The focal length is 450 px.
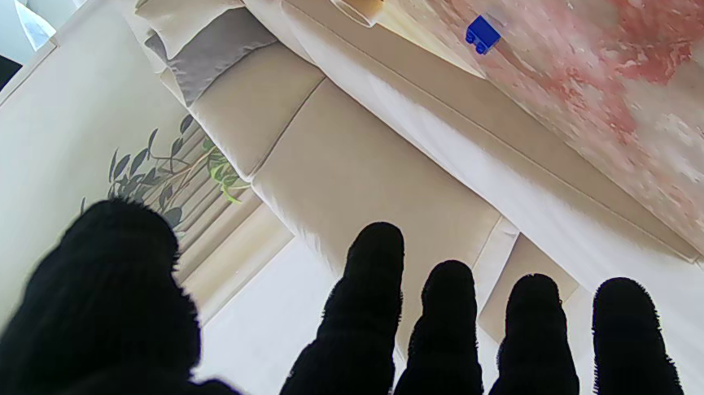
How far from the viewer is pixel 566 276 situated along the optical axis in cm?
50.9

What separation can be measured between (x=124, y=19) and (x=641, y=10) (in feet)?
3.34

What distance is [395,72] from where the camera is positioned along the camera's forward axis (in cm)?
67.2

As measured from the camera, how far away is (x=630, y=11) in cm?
23.1

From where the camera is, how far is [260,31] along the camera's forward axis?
31.62 inches

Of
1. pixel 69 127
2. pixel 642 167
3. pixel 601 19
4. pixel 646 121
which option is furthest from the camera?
pixel 69 127

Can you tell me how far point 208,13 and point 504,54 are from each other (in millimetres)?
632

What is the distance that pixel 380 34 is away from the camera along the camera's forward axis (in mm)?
712

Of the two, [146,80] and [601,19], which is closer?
[601,19]

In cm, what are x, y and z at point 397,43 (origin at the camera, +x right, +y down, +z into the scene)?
(7.3, -24.4, 68.6)

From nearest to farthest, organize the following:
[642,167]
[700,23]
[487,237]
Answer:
1. [700,23]
2. [642,167]
3. [487,237]

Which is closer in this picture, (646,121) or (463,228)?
(646,121)

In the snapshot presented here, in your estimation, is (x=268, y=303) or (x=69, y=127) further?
(x=69, y=127)

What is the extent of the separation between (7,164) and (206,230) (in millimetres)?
537

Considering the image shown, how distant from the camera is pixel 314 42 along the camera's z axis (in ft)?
2.37

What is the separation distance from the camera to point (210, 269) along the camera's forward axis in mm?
714

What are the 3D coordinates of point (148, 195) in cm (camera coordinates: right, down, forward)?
(-33.7, -0.6, 80.3)

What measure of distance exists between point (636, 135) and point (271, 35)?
0.63m

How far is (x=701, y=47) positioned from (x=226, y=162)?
0.67 meters

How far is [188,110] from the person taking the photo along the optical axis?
820 millimetres

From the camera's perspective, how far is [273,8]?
789 millimetres

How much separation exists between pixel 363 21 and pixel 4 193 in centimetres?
78.2

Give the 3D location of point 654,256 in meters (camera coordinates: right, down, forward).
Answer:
(0.346, 0.068, 0.470)
